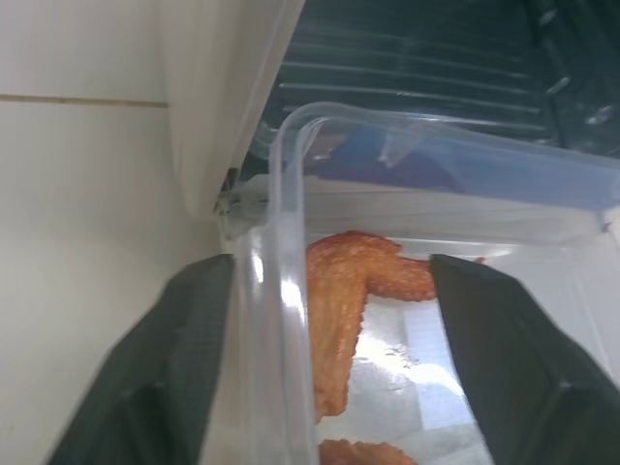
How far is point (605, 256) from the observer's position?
241mm

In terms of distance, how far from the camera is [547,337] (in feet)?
0.21

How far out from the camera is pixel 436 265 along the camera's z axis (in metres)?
0.10

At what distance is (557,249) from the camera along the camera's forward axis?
0.23m

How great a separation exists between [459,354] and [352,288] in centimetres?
7.2

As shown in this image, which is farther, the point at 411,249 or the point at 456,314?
the point at 411,249

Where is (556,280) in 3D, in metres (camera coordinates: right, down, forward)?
(0.146, 0.028, 0.224)

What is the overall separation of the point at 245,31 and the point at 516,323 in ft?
0.26

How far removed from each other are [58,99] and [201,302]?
164 mm

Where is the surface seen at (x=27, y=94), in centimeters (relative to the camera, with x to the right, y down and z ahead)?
(-13.3, -6.6, 17.8)

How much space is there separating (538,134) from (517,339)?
8.02 inches

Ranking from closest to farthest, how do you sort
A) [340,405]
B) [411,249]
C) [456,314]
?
[456,314] → [340,405] → [411,249]

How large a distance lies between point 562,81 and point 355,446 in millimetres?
253

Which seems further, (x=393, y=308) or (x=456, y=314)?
(x=393, y=308)

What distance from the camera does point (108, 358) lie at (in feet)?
0.21

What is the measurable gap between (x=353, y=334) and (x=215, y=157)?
0.08 meters

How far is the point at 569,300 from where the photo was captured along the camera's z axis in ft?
0.73

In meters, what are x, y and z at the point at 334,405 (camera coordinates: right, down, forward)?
(0.009, 0.063, 0.140)

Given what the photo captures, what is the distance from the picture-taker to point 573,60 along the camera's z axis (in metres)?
0.25

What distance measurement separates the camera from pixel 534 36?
25.4 centimetres

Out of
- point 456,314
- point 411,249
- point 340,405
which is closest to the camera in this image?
point 456,314

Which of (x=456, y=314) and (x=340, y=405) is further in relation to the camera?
(x=340, y=405)

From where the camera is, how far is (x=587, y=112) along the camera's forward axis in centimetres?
23.6
